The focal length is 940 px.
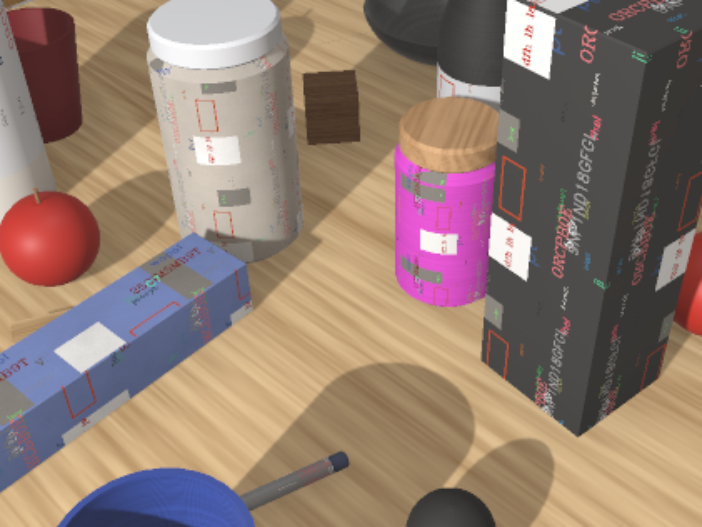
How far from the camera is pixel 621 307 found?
430 mm

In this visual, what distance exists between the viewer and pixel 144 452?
1.568ft

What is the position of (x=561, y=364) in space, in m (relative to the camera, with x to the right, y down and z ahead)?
(0.103, 0.049, 0.459)

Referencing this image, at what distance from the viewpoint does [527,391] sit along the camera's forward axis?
49.3cm

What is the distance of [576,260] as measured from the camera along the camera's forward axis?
1.370ft

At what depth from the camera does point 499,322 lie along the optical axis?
0.487 meters

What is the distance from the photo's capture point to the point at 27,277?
1.825 feet

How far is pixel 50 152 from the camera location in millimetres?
698

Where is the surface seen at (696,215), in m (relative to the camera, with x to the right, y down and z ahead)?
(0.159, -0.022, 0.431)

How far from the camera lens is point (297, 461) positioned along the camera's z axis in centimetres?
47.0

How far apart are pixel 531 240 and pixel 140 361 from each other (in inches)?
8.44

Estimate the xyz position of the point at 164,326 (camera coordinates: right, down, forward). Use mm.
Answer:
(-100, 33, 501)

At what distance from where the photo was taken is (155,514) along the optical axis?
1.258ft
